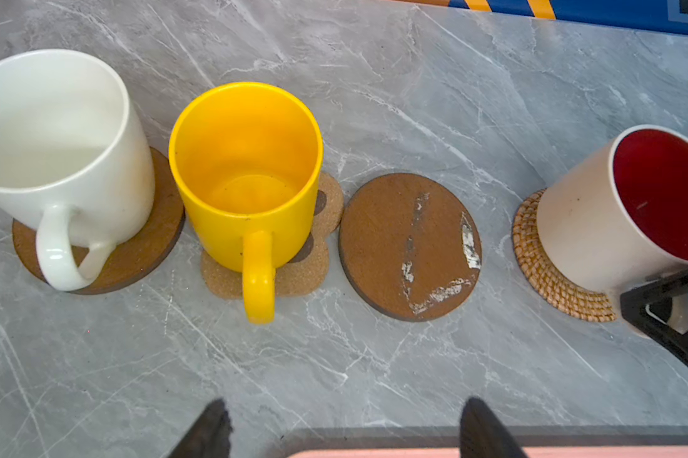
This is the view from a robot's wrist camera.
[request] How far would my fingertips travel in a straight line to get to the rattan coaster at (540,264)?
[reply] Approximately 28.0 centimetres
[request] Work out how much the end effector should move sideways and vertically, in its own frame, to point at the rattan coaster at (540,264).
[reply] 15.5 centimetres right; 11.2 centimetres down
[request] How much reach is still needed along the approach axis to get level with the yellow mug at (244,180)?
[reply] Approximately 22.1 centimetres
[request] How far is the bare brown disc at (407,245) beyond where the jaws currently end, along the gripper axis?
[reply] Approximately 20.1 centimetres
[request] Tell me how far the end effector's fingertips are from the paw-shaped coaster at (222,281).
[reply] Approximately 21.3 centimetres
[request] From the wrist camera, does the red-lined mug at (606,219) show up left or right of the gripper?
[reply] Right
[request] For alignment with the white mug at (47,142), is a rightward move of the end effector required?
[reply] No
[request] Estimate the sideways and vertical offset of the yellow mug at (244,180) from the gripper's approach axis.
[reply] 7.2 centimetres left; 5.0 centimetres down
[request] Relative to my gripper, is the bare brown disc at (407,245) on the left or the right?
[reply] Right
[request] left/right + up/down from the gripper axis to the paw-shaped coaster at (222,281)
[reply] 8.2 centimetres left; 9.8 centimetres down
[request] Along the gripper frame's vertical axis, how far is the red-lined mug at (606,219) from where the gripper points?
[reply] 4.1 centimetres down
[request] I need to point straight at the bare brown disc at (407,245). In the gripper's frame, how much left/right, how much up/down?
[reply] 4.9 centimetres right; 9.2 centimetres down
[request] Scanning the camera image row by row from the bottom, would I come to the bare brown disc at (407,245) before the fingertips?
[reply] No
